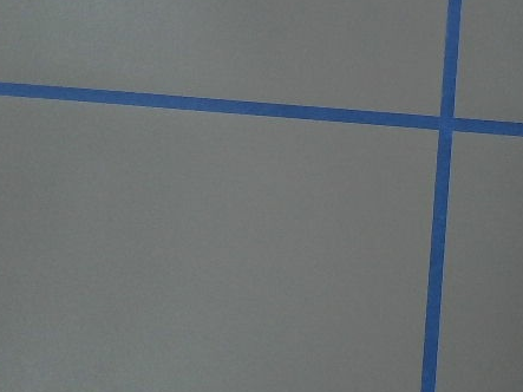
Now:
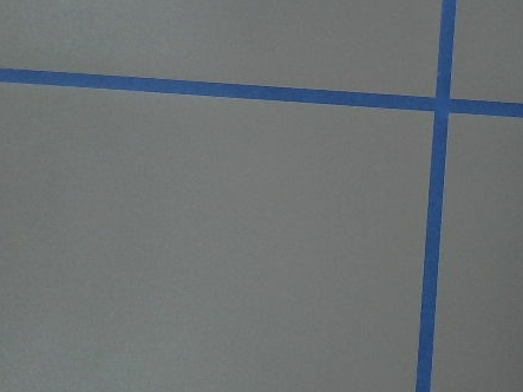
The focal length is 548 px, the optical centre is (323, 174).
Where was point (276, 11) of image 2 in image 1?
[288, 32]
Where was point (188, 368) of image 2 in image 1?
[198, 376]
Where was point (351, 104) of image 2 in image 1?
[358, 122]
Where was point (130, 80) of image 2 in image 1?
[146, 97]
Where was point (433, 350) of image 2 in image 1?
[436, 360]
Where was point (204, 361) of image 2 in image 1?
[214, 369]
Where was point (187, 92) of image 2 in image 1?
[201, 109]
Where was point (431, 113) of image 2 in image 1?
[436, 132]
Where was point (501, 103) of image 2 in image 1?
[503, 122]
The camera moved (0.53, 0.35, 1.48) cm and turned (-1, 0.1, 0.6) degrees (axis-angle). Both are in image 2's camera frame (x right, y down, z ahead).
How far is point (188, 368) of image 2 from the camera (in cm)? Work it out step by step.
Match in image 1: (198, 376)
Lens distortion: small
Corrected for the turn = (198, 376) rotated by (1, -0.1, -0.6) degrees = (200, 367)
Shift in x = 200 - 188 = 12 px
Pixels from centre = 200 - 323 = -123 px
Depth = (focal length * move right - pixels from centre * move ahead) / shift = (548 * 0.53 - (-123) * 1.48) / 12 = (290.44 - (-182.04)) / 12 = 472.48 / 12 = 39.4 cm
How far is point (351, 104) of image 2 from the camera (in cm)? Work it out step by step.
Match in image 1: (358, 122)
Lens distortion: small
Corrected for the turn = (358, 122) rotated by (1, -0.1, -0.6) degrees = (357, 112)
Shift in y = 112 - 104 = 8 px, too small to triangulate
Depth by eye: about 39.2 cm
